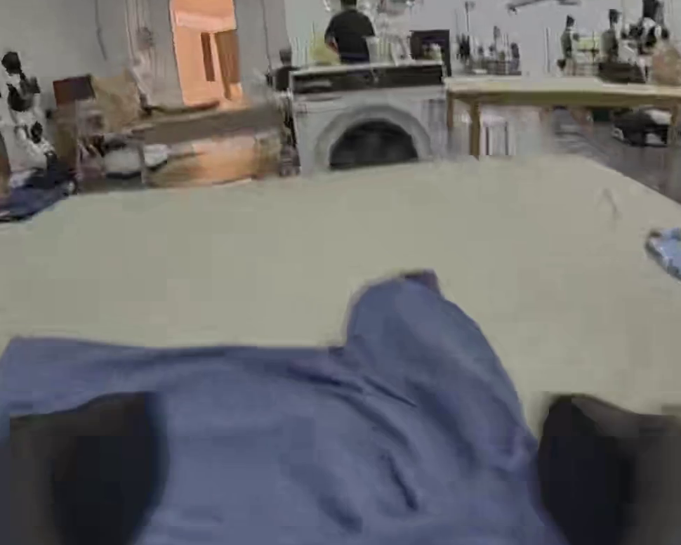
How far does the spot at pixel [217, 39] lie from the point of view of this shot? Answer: I'd estimate 215.5 inches.
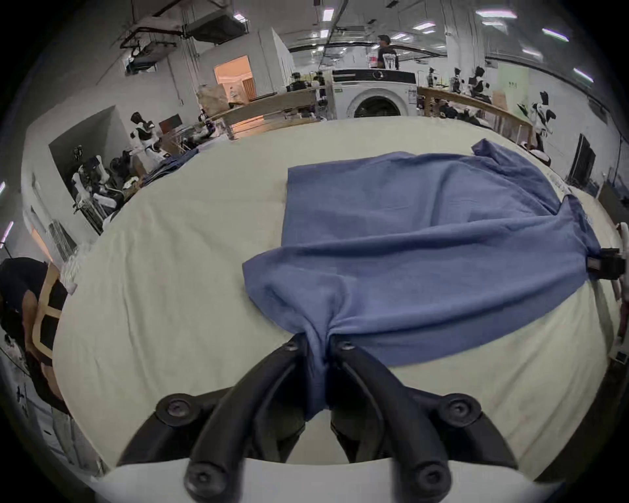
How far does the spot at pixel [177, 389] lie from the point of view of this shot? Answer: I'd estimate 4.1 inches.
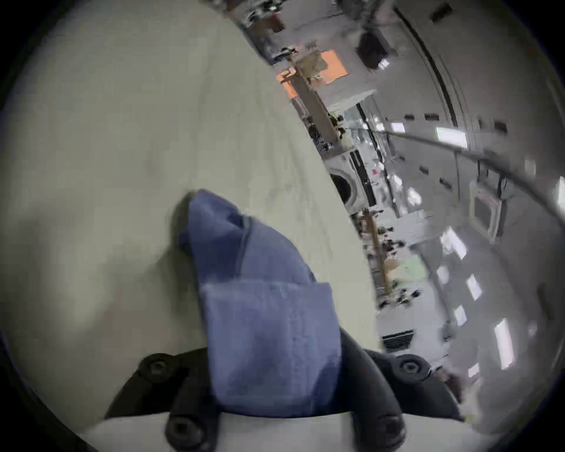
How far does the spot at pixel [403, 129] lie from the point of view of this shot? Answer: I'd estimate 187.6 inches.
